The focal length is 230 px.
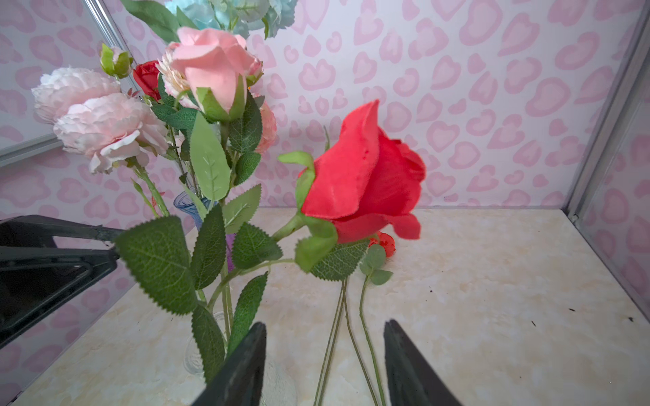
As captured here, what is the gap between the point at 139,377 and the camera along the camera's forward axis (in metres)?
0.448

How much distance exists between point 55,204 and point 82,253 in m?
0.674

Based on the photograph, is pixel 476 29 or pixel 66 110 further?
pixel 476 29

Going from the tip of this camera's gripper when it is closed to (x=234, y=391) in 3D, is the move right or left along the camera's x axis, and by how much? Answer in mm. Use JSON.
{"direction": "left", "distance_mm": 23}

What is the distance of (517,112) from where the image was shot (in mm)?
502

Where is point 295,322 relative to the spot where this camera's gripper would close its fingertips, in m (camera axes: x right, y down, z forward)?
(-0.056, 0.179, 0.374)

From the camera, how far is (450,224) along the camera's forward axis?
23.03 inches

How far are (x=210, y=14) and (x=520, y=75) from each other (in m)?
0.578

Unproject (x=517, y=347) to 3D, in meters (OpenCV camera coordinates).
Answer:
(0.304, 0.210, 0.355)

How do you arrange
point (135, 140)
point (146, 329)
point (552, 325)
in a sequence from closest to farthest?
point (135, 140) < point (552, 325) < point (146, 329)

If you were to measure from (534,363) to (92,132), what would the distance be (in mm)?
589

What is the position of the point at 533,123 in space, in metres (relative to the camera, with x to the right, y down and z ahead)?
(0.467, -0.167, 0.503)

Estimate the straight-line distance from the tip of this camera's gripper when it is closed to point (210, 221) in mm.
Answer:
101

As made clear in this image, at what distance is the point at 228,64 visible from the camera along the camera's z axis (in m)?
0.176

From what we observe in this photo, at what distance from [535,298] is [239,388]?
538mm

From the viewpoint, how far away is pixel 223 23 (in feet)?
0.700

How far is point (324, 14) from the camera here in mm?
519

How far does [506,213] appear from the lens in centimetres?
57.4

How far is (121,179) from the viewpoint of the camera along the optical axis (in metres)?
0.716

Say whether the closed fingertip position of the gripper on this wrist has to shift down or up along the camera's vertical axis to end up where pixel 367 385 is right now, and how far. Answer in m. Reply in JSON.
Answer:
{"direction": "down", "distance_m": 0.218}

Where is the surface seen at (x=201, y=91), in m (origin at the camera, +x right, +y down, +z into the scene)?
(-0.094, -0.081, 0.176)

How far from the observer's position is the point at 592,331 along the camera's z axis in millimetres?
350

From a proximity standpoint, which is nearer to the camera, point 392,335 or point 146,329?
point 392,335

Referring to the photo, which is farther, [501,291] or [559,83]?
[559,83]

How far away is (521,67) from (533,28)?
60mm

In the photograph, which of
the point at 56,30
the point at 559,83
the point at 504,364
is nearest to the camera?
the point at 504,364
